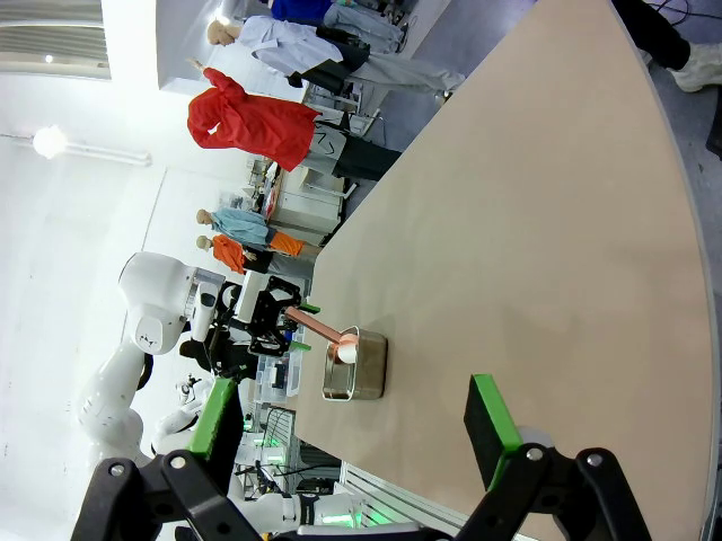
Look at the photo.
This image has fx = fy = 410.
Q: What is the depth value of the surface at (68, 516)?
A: Maybe 375 cm.
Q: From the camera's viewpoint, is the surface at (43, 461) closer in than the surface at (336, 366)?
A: No
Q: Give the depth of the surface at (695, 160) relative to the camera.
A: Somewhere near 91 cm.
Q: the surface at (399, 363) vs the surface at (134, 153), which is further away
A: The surface at (134, 153) is the more distant one.
